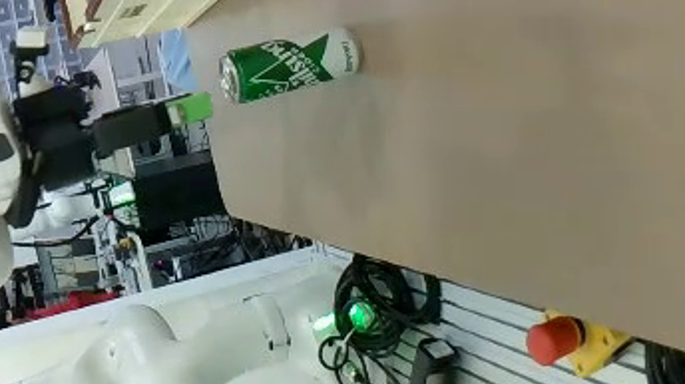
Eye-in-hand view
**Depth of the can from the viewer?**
approximately 64.3 cm

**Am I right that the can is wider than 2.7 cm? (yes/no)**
yes

